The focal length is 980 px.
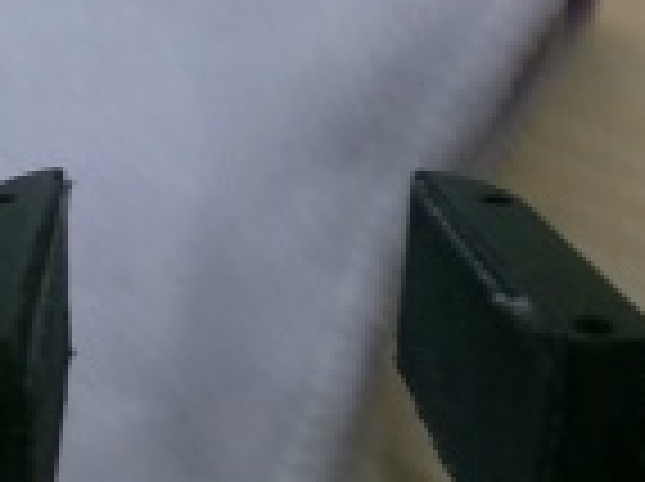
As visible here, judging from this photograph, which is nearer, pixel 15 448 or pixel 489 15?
pixel 15 448

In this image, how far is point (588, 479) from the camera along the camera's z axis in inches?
3.05

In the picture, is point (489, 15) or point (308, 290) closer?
point (308, 290)

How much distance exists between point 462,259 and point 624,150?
0.214ft

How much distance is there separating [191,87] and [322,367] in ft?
0.194

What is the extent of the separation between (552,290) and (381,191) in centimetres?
5.0

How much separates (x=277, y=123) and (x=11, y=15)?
56 mm

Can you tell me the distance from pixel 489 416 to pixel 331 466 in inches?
1.11

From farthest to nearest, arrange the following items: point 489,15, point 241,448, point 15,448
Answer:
point 489,15 > point 241,448 > point 15,448

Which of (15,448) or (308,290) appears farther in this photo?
(308,290)

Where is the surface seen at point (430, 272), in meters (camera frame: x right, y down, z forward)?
(0.010, 0.003, 0.096)

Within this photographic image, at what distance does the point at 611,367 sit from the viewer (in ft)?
0.246

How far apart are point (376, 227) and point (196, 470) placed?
0.121 ft

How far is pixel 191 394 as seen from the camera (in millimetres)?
119

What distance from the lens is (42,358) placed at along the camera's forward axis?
8.0 cm

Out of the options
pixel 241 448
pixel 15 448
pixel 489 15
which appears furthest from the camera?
pixel 489 15

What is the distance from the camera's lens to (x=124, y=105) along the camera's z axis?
0.504 ft

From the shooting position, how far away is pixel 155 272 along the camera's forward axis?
131 mm

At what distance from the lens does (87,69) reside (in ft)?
0.518

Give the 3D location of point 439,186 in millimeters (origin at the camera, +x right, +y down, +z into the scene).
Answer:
(11, -5, 100)

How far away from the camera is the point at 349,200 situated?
0.423ft

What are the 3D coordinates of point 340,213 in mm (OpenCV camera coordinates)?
(2, -4, 128)

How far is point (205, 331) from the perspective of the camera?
0.124m
